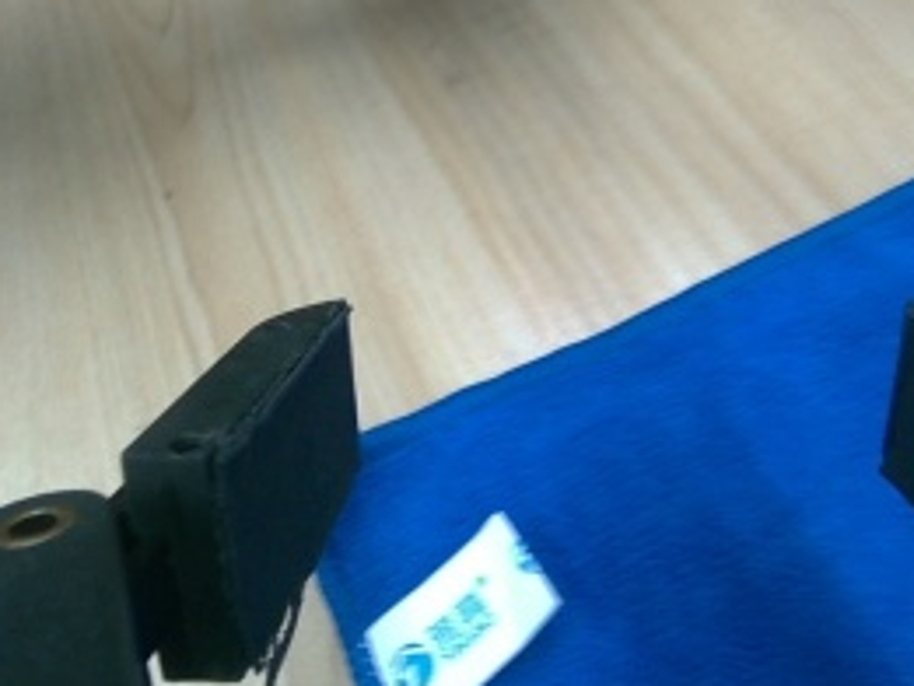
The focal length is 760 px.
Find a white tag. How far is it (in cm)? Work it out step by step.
Pixel: (471, 617)
Edge pixels: (425, 585), (498, 666)
Span in pixels = sqrt((498 - 425)**2 + (666 - 585)**2) = 109 px
Real span ~ 1.9 cm
Depth = focal length * real span / span in pixels = 760 * 1.9 / 109 = 13.2 cm
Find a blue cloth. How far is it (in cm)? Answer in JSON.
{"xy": [670, 449], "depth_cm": 15.3}
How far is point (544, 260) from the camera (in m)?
0.18
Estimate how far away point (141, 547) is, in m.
0.07
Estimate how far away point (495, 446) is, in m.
0.16
